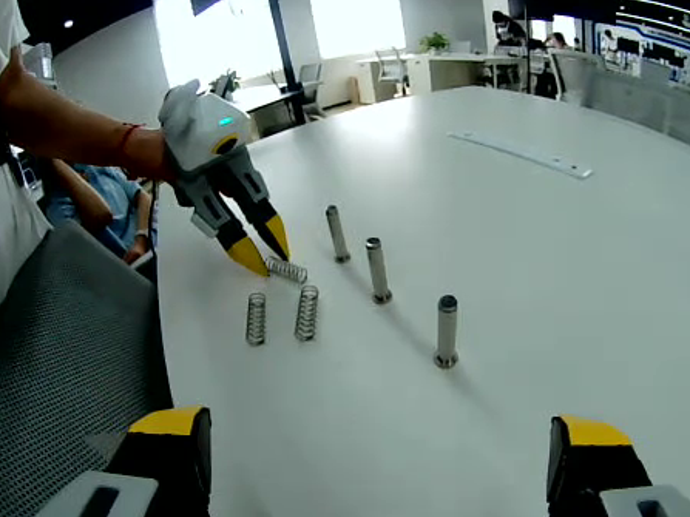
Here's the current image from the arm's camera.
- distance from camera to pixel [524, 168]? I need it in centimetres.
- 43.6 cm
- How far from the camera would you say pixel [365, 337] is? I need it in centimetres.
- 24.7 cm
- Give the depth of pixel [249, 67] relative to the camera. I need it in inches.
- 144.6 in
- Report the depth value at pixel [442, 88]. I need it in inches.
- 138.6 in
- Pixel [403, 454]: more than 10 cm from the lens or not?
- yep
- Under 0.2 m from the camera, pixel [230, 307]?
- nope
